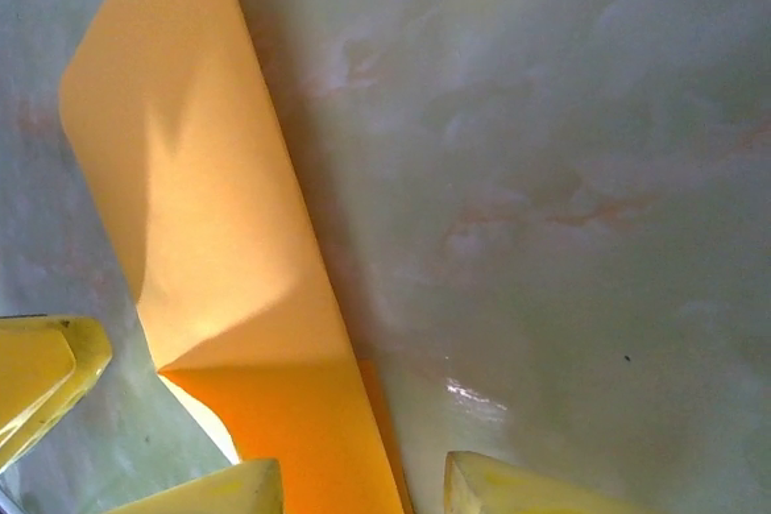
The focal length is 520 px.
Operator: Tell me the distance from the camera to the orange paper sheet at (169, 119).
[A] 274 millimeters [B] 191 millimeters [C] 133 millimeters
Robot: C
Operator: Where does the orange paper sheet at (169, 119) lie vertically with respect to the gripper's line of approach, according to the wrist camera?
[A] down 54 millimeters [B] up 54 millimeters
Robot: B
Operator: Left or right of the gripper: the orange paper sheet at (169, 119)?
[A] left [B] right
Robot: A
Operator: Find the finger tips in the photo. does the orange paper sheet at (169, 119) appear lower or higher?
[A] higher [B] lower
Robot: A
